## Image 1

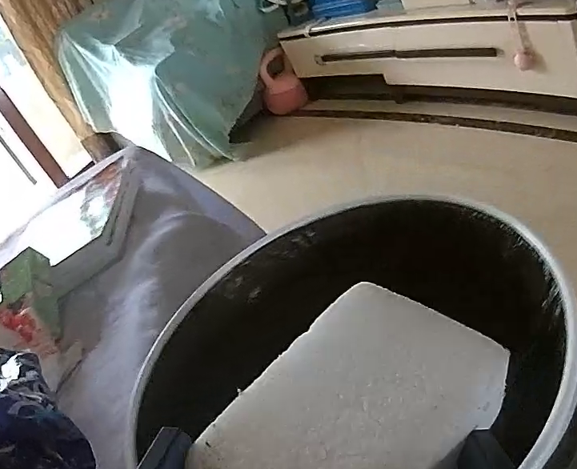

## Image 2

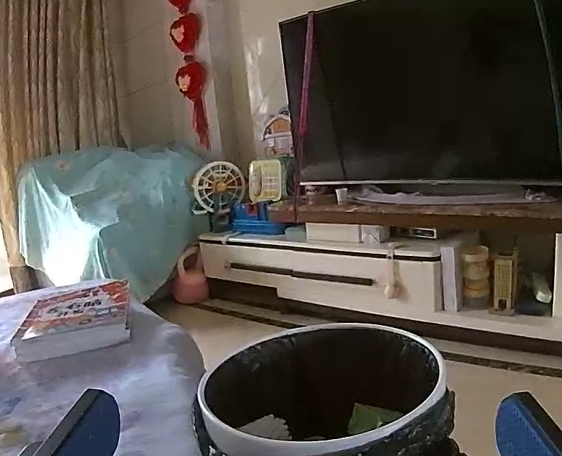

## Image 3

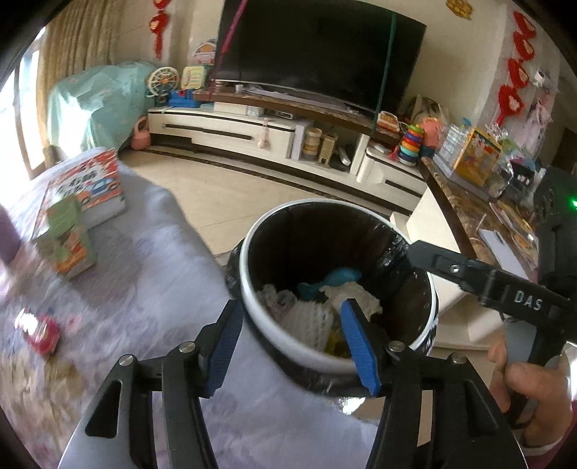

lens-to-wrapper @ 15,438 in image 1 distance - 6 inches
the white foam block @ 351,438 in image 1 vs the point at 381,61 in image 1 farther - the point at 381,61 in image 1
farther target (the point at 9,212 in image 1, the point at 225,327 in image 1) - the point at 9,212 in image 1
